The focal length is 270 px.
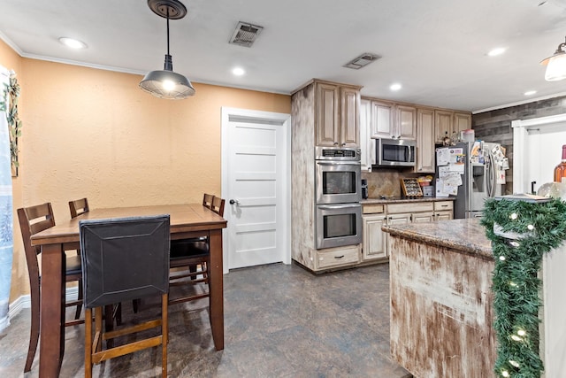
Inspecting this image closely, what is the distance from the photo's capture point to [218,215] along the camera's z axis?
7.30 ft

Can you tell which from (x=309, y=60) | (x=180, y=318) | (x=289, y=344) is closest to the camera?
(x=289, y=344)

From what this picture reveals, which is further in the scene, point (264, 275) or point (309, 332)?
point (264, 275)

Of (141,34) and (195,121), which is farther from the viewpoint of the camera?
(195,121)

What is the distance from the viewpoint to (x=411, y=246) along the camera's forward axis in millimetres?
1507

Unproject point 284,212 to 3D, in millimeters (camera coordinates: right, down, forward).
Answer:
(19, 348, 3867)

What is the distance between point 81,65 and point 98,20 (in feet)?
3.34

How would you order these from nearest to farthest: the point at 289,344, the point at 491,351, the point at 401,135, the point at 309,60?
1. the point at 491,351
2. the point at 289,344
3. the point at 309,60
4. the point at 401,135

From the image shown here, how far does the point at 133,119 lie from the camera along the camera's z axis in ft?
9.89

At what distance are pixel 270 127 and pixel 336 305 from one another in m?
2.45

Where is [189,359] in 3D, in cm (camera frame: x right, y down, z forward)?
(-63, 116, 180)

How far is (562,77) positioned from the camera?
200 cm

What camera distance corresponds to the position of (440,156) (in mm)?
4398

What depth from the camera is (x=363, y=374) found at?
1671 mm

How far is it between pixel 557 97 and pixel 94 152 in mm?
6180

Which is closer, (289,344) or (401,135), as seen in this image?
(289,344)

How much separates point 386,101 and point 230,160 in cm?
259

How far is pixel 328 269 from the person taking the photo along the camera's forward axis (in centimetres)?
343

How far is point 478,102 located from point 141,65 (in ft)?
15.9

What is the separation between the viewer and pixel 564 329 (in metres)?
0.87

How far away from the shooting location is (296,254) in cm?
374

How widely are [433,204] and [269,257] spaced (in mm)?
2603

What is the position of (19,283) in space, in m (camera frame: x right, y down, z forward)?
(-2.56, 0.92, 2.59)
